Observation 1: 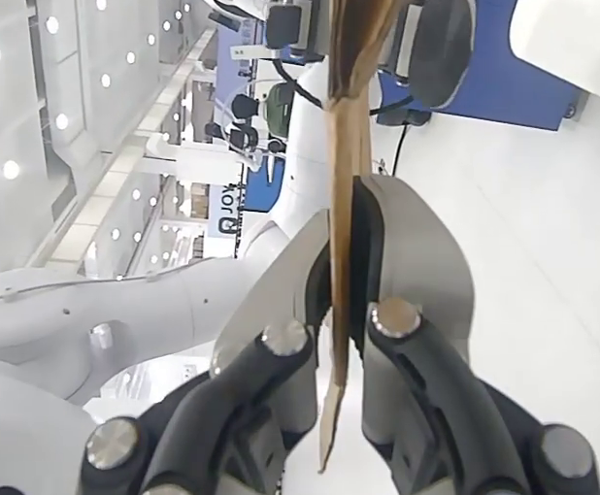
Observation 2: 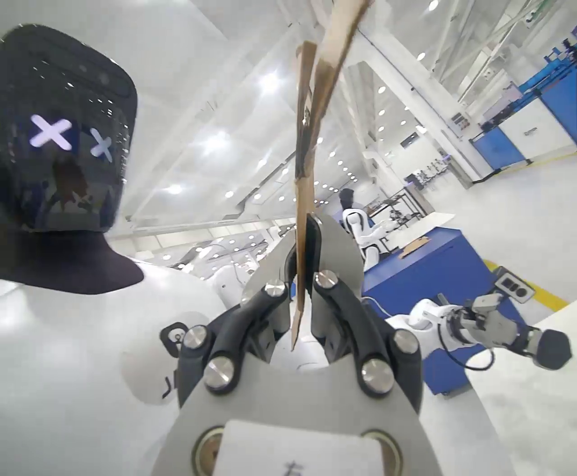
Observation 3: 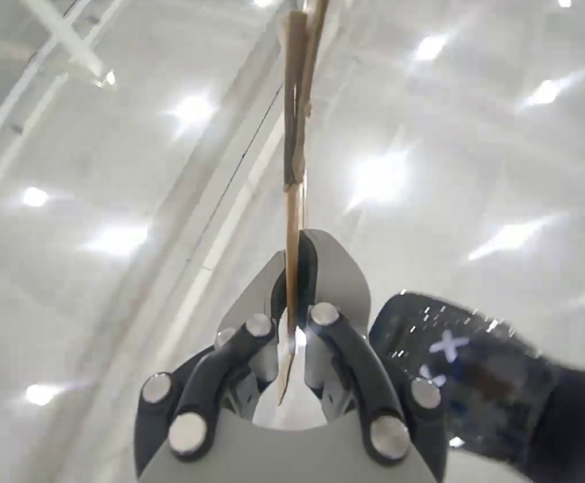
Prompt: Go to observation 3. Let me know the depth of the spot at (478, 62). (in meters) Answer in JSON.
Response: {"result_m": 3.23}

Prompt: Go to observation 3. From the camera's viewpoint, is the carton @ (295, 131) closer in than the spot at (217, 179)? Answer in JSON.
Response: {"result": true}

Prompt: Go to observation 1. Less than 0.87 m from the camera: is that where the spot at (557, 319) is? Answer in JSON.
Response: {"result": false}

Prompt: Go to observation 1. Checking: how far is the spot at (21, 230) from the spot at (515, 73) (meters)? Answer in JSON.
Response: {"result_m": 5.16}

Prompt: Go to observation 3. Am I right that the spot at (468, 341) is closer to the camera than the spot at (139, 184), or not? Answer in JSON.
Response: {"result": true}

